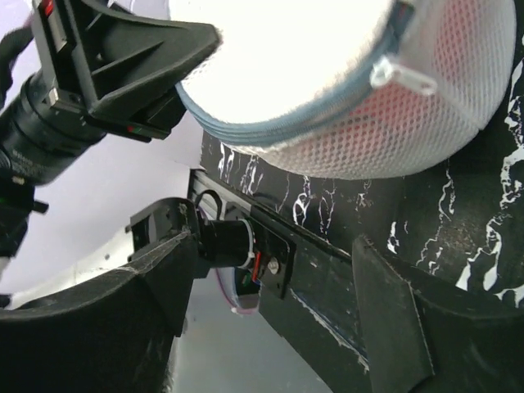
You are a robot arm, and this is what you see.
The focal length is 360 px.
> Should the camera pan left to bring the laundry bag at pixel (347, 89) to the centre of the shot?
no
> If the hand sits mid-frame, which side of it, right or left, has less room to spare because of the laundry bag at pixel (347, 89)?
right
